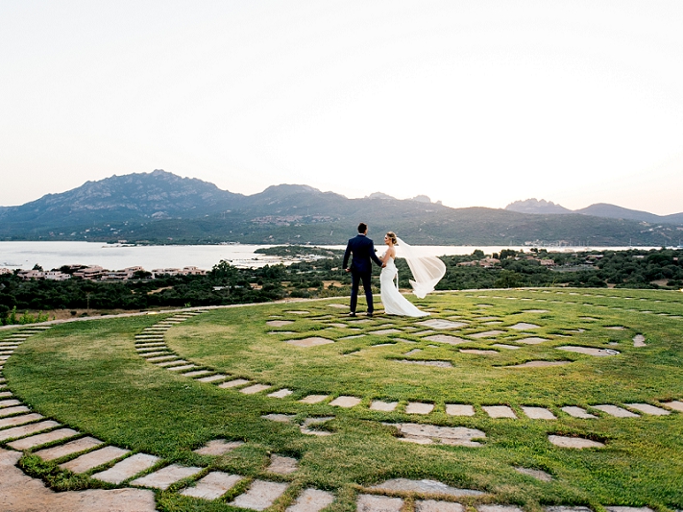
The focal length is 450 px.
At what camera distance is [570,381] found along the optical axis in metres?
5.16

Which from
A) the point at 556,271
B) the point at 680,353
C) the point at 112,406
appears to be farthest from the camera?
the point at 556,271

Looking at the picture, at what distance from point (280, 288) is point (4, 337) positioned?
14823mm

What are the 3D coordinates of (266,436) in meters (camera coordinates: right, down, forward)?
(-0.61, 1.46, 3.58)

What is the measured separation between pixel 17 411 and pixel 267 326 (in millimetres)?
5184

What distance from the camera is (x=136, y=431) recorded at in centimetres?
369

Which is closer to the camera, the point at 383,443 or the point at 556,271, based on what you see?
the point at 383,443

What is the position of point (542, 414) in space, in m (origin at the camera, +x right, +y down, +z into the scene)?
(1.83, 1.45, 4.11)

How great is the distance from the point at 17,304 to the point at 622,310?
62.9 feet

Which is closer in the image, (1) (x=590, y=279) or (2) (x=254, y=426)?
(2) (x=254, y=426)

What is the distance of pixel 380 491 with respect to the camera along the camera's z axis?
106 inches

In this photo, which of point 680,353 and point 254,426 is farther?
point 680,353

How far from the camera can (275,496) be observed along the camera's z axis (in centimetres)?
267

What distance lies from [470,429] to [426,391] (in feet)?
3.43

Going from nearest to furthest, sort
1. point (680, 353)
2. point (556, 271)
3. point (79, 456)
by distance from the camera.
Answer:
point (79, 456), point (680, 353), point (556, 271)

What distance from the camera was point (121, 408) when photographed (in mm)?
4294

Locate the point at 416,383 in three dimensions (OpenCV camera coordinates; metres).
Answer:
(0.85, 1.45, 5.08)

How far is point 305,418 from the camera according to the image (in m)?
4.00

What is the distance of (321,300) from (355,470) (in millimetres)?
11048

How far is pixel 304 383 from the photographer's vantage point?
16.7 ft

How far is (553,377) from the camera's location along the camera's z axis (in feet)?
17.5

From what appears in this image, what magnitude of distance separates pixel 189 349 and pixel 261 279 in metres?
24.3

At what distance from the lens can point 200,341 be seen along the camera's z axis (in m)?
7.71
